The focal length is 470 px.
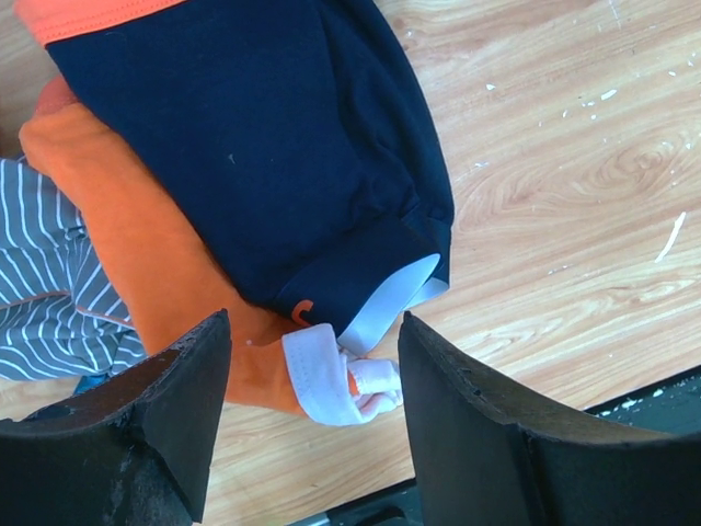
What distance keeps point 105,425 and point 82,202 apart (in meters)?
0.127

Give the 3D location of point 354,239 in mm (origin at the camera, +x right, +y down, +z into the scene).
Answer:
(1, -10, 210)

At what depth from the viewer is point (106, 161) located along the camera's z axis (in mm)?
169

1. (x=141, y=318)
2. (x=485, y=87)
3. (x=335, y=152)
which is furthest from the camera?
(x=485, y=87)

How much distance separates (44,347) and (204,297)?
8.1 centimetres

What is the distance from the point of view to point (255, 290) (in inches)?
7.67

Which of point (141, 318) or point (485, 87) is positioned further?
point (485, 87)

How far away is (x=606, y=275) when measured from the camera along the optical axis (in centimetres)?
31.0

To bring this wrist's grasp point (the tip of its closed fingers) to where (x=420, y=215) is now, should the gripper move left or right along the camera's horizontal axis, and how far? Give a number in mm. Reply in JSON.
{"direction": "right", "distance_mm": 45}

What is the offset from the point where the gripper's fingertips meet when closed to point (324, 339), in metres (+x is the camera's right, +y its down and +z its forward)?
(0.002, 0.008, 0.016)

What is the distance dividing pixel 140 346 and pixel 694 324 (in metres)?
0.359

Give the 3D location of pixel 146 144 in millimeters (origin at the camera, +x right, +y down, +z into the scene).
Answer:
(-77, -45, 174)

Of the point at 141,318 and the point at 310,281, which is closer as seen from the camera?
the point at 141,318

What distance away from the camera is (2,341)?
186 mm

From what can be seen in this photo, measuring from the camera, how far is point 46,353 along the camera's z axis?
195 millimetres

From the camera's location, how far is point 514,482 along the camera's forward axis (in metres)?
0.065

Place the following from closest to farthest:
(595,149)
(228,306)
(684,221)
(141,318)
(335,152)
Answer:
(141,318), (228,306), (335,152), (595,149), (684,221)

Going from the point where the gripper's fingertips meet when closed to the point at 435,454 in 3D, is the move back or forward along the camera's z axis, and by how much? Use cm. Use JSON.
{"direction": "back", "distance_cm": 4.4}

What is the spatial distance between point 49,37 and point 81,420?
0.573 ft

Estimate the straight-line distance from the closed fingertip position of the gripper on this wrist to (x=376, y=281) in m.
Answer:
0.049

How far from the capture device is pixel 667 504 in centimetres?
4.3

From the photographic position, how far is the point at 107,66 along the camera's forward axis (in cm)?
17.9

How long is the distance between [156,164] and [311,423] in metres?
0.193

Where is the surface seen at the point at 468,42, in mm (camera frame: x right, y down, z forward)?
(58, -111, 241)

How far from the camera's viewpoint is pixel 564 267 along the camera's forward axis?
302mm

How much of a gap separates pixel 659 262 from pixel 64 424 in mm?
349

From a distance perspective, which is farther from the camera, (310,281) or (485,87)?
(485,87)
